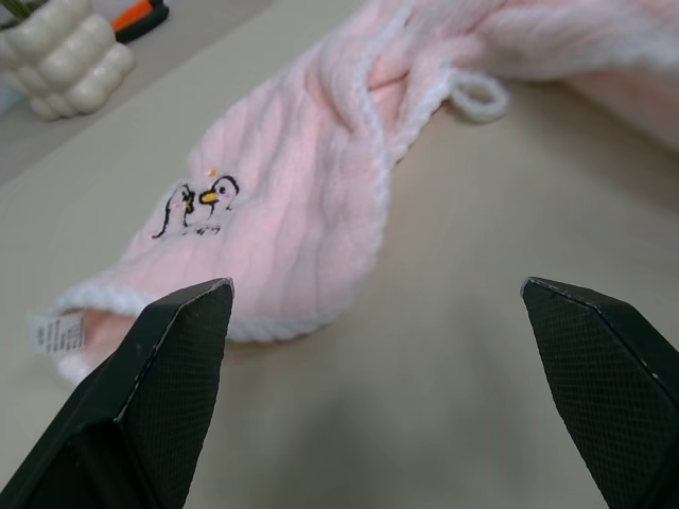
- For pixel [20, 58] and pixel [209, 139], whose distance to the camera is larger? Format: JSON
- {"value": "pixel [20, 58]"}
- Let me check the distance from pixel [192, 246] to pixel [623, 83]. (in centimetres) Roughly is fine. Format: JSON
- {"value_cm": 18}
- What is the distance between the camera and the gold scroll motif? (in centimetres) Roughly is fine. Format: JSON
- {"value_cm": null}
